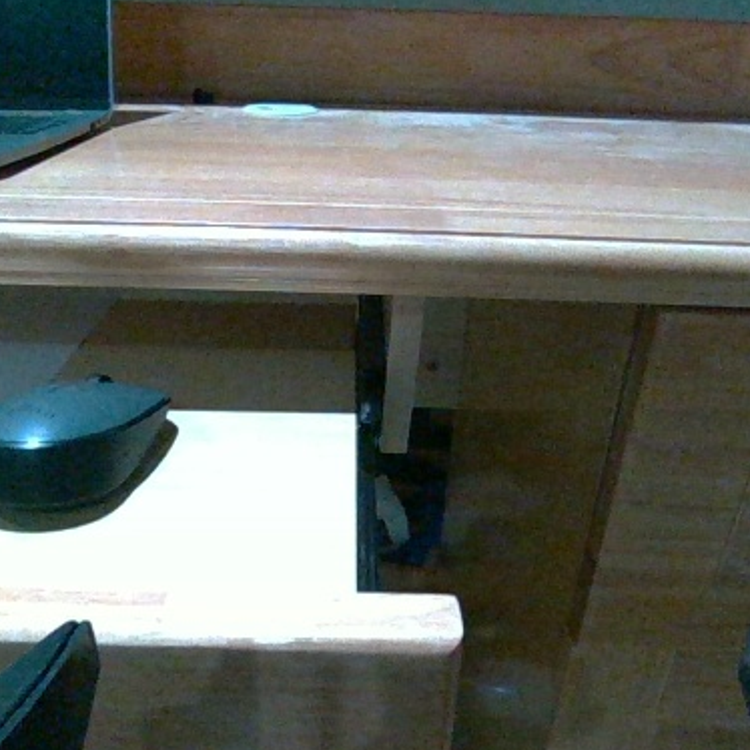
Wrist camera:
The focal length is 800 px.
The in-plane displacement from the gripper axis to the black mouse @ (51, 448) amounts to 10.3 centimeters to the left and 5.8 centimeters down.
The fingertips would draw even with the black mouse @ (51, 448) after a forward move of 15.6 centimeters.
